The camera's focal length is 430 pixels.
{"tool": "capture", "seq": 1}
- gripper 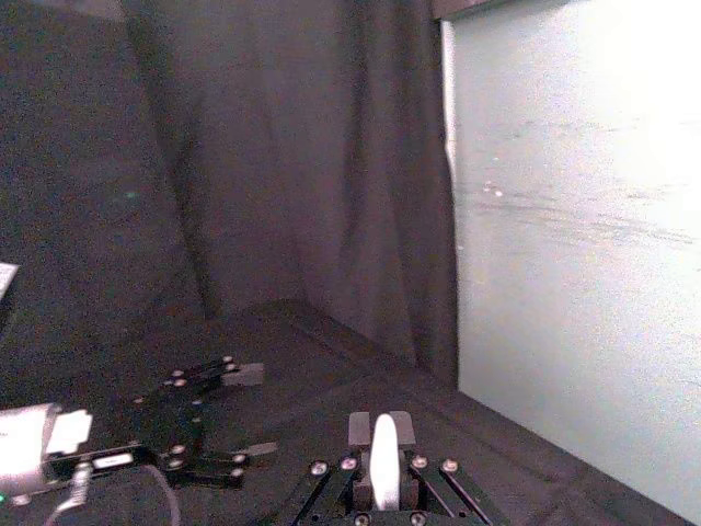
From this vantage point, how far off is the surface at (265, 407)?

52.4 centimeters

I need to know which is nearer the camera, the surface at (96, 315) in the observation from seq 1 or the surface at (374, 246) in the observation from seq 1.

the surface at (96, 315) in the observation from seq 1

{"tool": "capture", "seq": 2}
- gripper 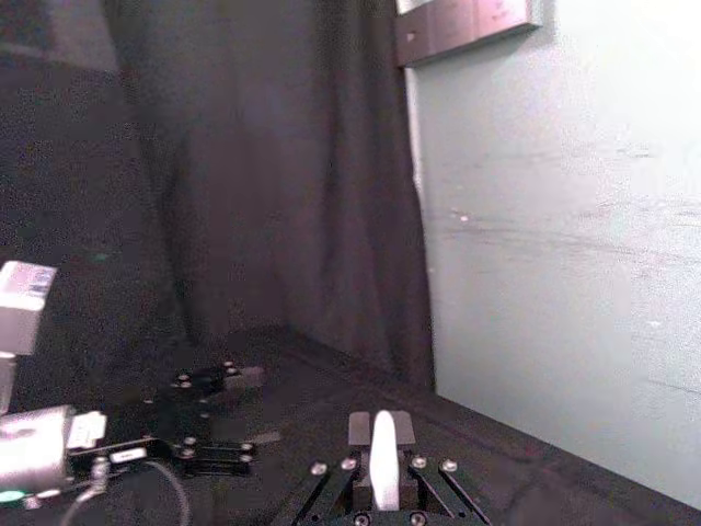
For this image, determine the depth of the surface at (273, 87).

77.7 centimeters

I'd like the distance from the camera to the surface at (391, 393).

57.8 centimeters

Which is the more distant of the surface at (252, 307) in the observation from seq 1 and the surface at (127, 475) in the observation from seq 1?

the surface at (252, 307) in the observation from seq 1

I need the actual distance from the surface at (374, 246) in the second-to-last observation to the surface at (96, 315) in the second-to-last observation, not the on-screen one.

49.9 centimeters

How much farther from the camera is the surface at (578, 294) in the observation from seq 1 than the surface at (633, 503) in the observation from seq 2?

32.2 centimeters

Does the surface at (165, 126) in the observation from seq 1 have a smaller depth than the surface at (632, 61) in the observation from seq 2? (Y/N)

N

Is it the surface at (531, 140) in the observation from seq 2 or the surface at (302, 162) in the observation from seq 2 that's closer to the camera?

the surface at (531, 140) in the observation from seq 2

